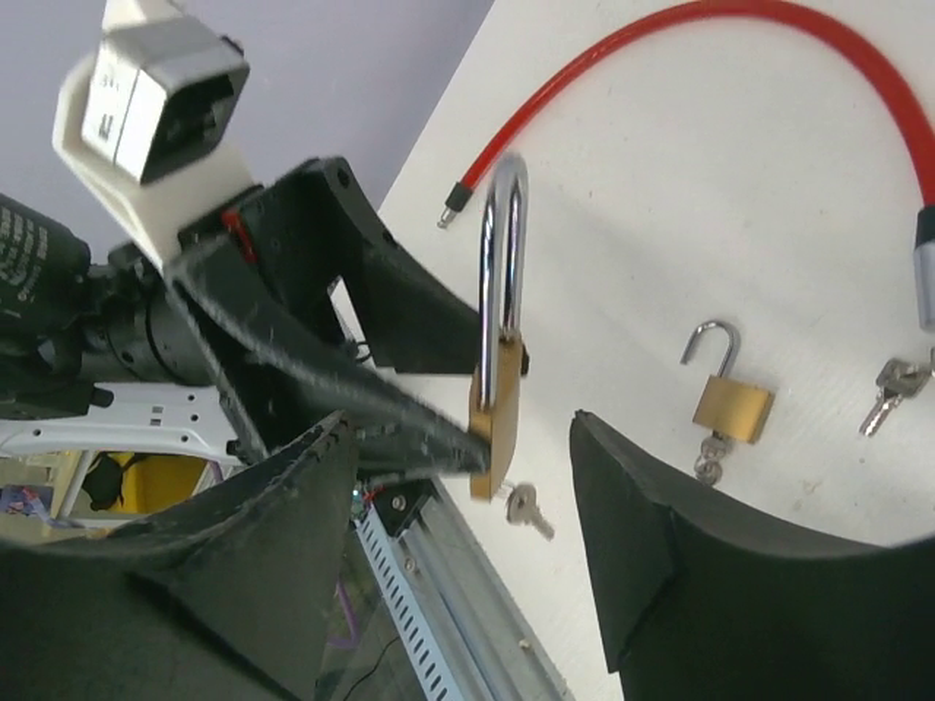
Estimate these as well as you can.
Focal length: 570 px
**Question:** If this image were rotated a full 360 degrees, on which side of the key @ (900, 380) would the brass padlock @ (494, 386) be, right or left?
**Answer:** left

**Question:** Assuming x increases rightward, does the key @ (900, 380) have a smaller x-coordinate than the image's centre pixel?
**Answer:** no

